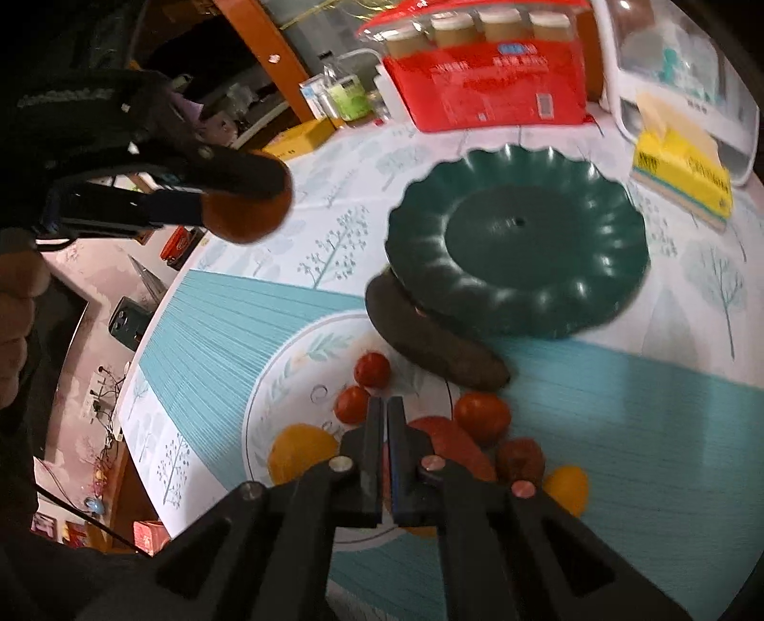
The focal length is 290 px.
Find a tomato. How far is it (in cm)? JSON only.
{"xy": [372, 367], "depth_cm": 20.7}
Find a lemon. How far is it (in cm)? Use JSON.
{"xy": [566, 484], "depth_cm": 11.7}
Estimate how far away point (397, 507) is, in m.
0.066
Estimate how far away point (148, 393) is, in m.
0.369
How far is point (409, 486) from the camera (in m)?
0.072
